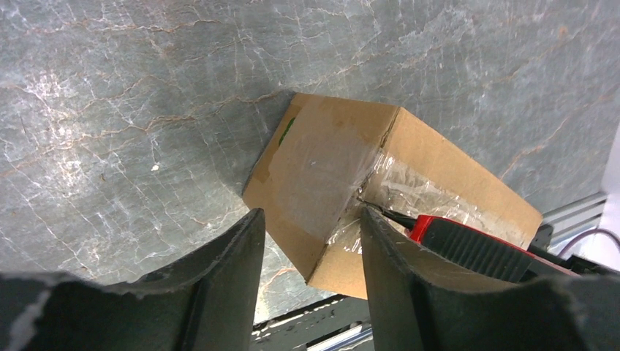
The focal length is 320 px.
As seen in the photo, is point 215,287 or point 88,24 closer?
point 215,287

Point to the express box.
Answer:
(329, 161)

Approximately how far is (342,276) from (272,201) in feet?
0.226

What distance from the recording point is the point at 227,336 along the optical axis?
81 mm

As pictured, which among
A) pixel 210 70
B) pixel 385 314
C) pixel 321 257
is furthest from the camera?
pixel 210 70

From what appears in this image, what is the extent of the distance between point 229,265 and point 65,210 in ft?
0.558

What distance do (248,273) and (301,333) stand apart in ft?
0.812

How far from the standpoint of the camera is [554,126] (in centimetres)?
44.5

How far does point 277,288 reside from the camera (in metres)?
0.289

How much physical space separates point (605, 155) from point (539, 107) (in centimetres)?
27.1

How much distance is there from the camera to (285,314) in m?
0.303

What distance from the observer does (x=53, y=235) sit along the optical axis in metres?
0.194

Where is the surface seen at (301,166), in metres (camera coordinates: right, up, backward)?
(-0.008, 0.006, -0.183)

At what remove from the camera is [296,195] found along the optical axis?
175 millimetres

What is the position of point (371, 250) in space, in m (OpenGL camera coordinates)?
(0.020, -0.026, -0.113)

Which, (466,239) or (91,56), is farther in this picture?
(91,56)

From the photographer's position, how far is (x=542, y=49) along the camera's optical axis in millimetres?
380

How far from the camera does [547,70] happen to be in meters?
0.396
